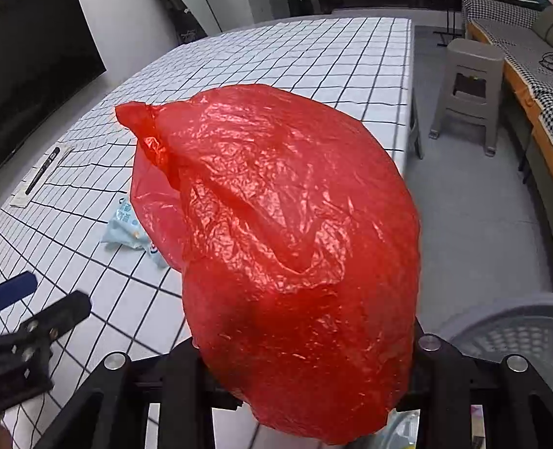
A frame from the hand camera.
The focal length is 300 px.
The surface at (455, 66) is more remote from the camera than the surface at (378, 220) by 0.979 m.
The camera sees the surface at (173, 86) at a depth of 0.565 m.
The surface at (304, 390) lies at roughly 0.064 m from the camera.
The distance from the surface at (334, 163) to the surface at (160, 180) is 0.055 m.
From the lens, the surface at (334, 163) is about 0.072 m away.
